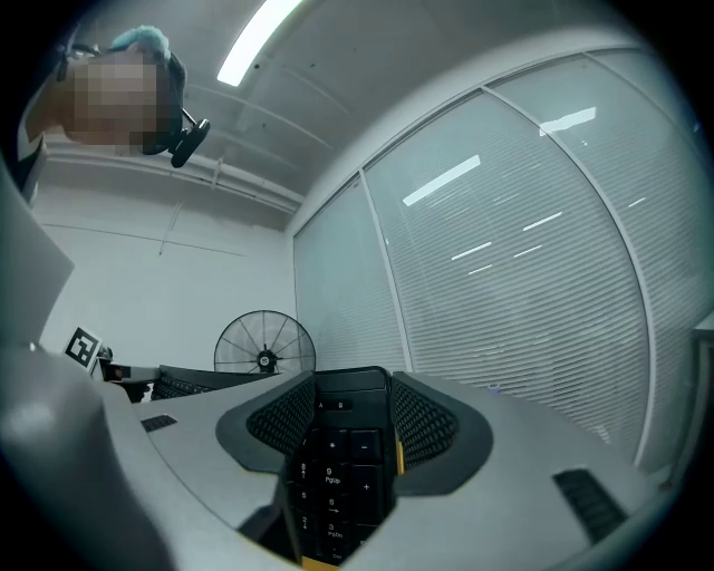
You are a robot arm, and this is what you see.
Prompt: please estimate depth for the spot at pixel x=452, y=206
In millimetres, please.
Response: 687

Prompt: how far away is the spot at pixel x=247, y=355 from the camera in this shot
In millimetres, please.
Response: 1036

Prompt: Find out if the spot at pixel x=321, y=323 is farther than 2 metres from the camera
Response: No.

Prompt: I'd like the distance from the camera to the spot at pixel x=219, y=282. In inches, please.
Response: 48.6

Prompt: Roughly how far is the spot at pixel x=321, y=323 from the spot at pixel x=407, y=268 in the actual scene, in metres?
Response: 0.768

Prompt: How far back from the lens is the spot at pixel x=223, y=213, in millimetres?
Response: 1432

